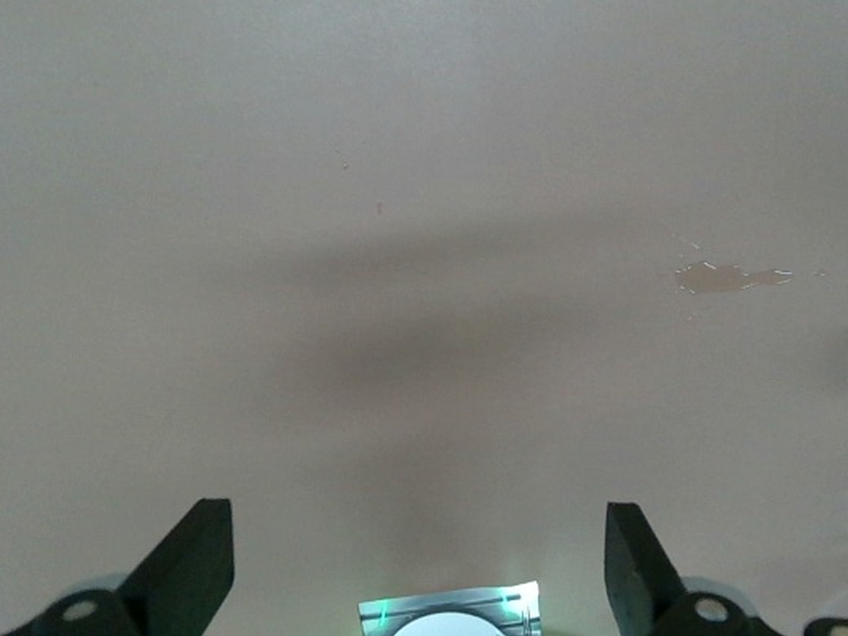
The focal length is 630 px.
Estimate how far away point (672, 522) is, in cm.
67.2
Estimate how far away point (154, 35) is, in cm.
50.8
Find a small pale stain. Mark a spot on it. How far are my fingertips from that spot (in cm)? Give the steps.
Where the fingertips would meet: at (422, 516), depth: about 16.4 cm
Small pale stain: at (705, 278), depth: about 59.3 cm
Ahead = object depth - fingertip depth = 59.3 - 16.4 = 42.9 cm
Right of the fingertips: about 23.9 cm
Down from the fingertips: about -6.2 cm
Straight-line distance = sqrt(ahead^2 + right^2 + down^2) = sqrt(42.9^2 + 23.9^2 + (-6.2)^2) = 49.5 cm
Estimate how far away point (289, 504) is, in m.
0.64
